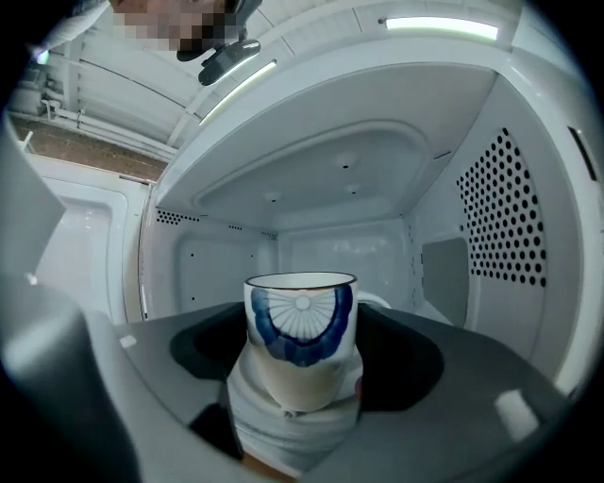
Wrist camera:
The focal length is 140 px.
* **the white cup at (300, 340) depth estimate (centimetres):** 8
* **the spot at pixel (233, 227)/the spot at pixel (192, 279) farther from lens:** spot at pixel (233, 227)
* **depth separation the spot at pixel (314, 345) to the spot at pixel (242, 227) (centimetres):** 19
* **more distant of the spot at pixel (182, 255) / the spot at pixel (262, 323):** spot at pixel (182, 255)
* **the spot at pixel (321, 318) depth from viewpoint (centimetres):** 8
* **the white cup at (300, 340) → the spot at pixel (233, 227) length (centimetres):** 23
